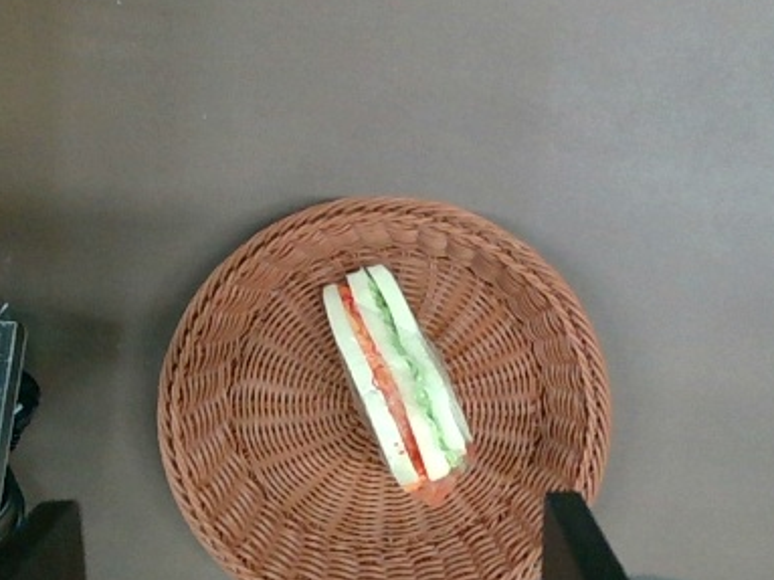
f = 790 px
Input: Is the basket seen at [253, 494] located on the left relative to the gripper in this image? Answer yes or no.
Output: Yes
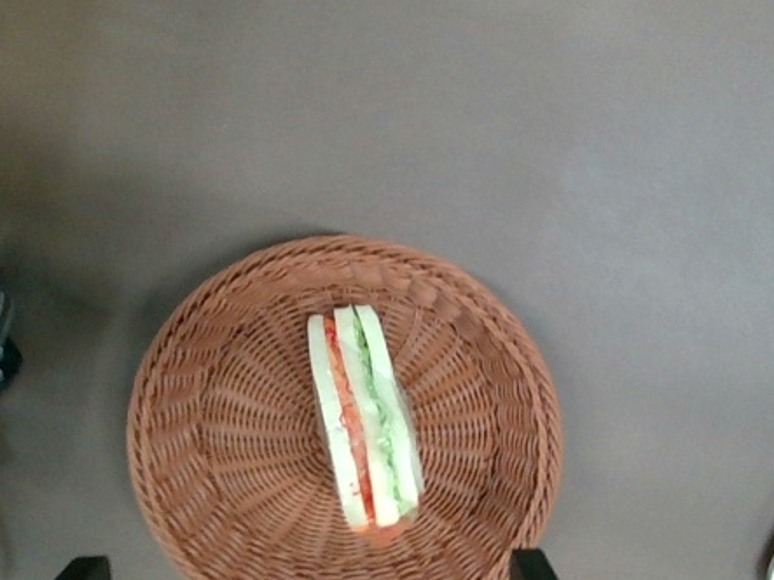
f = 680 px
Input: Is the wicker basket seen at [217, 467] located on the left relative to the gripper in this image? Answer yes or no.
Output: Yes
